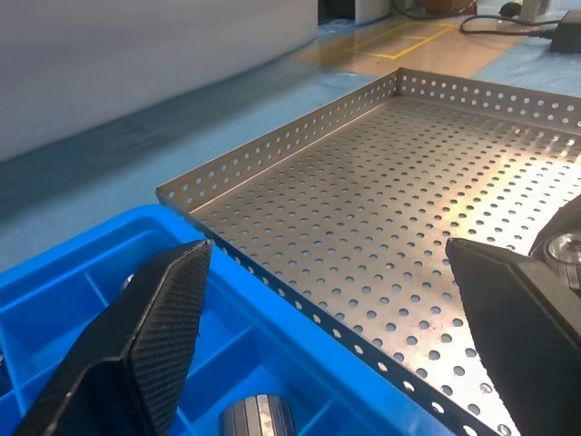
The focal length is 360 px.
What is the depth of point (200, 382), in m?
0.181
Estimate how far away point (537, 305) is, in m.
0.067
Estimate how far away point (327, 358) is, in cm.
16.0
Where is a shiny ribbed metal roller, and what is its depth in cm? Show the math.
Position in the image: (260, 415)
Edges: (221, 415), (290, 415)
Apparent span = 290 - 221 = 69 px
Actual span ≈ 3.3 cm
Depth = focal length × actual span / apparent span = 360 × 3.3 / 69 = 17.2 cm
